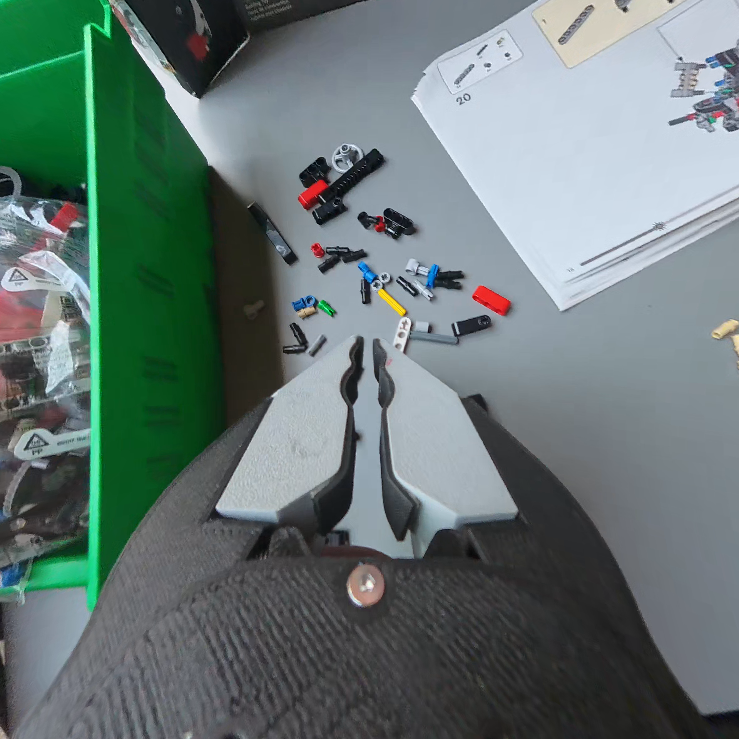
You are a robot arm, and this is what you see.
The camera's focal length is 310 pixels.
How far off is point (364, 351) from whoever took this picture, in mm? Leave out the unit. 207
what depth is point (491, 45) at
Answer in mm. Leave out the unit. 223
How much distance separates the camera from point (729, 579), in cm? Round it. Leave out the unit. 16
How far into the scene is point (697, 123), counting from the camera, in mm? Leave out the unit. 192
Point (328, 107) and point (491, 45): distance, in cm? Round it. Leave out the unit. 12
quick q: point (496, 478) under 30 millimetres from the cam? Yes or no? No.
